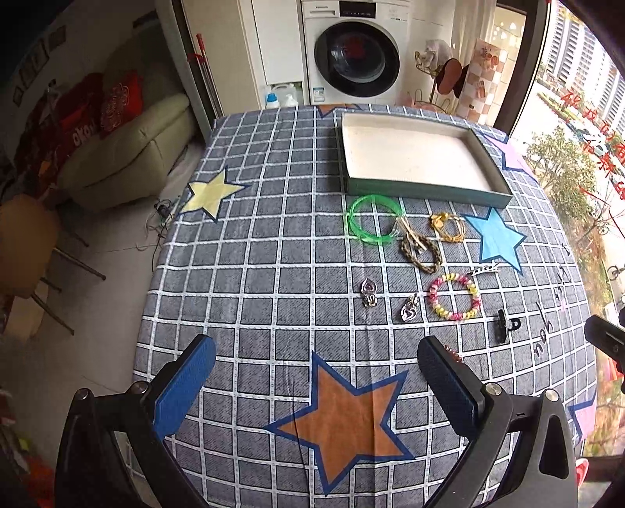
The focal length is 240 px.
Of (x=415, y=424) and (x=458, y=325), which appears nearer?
(x=415, y=424)

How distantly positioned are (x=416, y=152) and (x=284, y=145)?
0.809 feet

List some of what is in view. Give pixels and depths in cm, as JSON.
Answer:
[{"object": "orange star", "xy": [344, 418], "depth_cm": 21.0}, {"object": "tray", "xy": [430, 190], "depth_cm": 31.1}]

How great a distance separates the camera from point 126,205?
3.849 ft

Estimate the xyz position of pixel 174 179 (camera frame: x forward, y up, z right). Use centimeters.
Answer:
(120.3, 52.6, -84.2)

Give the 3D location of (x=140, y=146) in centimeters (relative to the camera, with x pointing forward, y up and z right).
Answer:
(74.5, 52.5, -75.9)

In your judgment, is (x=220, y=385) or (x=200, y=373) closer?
(x=200, y=373)

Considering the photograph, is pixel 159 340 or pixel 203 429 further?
pixel 159 340

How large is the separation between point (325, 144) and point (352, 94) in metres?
1.093

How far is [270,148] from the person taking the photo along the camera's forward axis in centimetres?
40.9

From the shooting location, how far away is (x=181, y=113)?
94.7 centimetres

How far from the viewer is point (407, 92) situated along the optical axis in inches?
45.51

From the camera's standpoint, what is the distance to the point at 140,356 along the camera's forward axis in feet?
0.801

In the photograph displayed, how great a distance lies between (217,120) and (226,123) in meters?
0.050

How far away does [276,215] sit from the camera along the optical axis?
0.331m

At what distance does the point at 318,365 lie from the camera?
0.238 meters

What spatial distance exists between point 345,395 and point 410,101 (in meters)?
1.538

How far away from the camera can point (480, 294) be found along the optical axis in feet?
0.846
